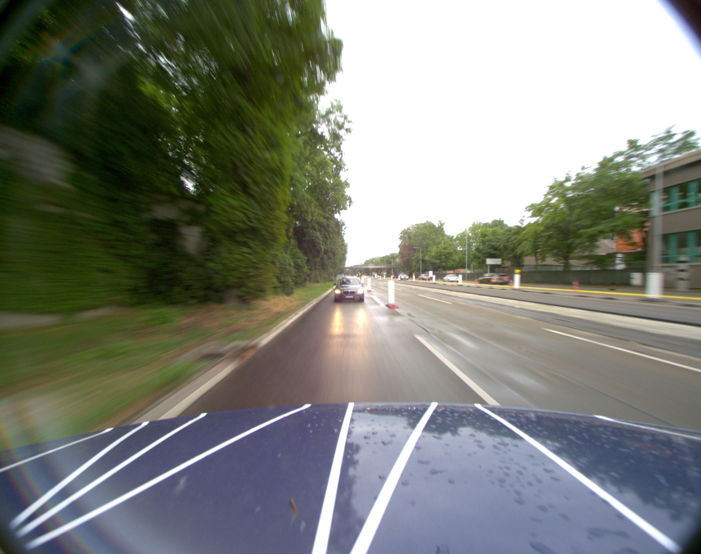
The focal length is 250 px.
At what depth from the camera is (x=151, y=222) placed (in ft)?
29.2

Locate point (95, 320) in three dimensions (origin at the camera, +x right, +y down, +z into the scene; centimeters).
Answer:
(-675, 108, 647)

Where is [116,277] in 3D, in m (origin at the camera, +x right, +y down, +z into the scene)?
(-6.60, -0.07, 6.89)

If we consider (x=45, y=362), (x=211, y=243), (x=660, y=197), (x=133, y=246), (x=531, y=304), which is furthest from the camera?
(x=660, y=197)

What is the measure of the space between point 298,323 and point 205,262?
4.71 m

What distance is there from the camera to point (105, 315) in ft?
22.4

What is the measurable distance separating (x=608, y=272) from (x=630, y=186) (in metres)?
8.48

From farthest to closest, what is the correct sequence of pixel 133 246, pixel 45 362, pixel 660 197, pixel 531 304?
1. pixel 660 197
2. pixel 531 304
3. pixel 133 246
4. pixel 45 362

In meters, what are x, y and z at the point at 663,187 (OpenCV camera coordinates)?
(26.81, -7.89, 21.15)

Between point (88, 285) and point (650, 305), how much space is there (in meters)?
17.0

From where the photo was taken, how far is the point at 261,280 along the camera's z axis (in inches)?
387

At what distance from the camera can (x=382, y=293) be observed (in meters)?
15.5

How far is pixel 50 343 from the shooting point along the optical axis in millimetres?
4691

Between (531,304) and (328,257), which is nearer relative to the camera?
(531,304)

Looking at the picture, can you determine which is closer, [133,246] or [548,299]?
[133,246]

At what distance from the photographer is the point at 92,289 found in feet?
20.7

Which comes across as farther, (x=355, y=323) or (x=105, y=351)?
(x=355, y=323)

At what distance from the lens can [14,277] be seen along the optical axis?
5.12 meters

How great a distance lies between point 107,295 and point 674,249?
118ft

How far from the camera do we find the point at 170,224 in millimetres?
9253

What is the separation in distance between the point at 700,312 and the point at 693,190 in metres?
21.6

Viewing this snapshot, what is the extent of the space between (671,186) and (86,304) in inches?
1518

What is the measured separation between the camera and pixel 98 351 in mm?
4139
